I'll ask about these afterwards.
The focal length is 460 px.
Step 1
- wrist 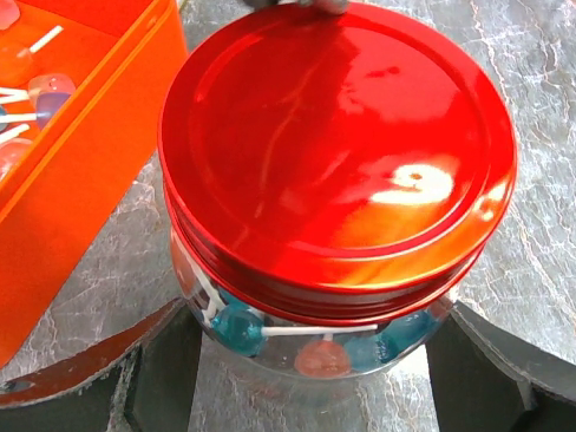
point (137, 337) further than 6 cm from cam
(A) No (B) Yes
B
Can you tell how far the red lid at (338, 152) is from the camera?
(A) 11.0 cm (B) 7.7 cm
B
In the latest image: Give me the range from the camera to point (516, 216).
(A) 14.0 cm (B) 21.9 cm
B
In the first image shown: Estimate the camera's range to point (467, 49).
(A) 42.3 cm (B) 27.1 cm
B
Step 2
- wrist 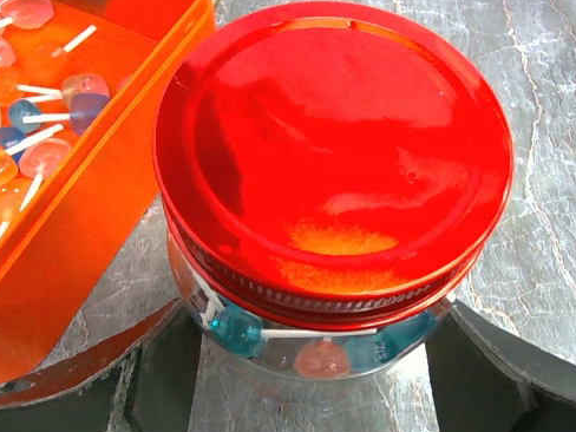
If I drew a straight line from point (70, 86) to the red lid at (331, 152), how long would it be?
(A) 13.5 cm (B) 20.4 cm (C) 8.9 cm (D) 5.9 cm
B
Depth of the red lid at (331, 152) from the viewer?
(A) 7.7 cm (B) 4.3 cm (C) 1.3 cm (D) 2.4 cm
A
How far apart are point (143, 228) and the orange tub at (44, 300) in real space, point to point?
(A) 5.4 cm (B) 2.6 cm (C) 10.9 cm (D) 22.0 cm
A
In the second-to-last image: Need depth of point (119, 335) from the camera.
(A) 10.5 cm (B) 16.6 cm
A
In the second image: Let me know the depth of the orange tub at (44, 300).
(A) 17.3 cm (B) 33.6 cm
A
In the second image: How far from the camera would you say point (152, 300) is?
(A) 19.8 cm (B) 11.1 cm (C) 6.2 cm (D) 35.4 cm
A
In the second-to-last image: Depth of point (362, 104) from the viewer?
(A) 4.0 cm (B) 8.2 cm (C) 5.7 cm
B
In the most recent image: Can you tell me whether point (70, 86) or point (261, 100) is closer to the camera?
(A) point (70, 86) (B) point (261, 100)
B
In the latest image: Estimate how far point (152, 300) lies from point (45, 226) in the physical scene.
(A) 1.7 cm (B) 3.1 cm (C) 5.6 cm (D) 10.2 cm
C
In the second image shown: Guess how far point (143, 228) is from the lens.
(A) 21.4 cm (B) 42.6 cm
A
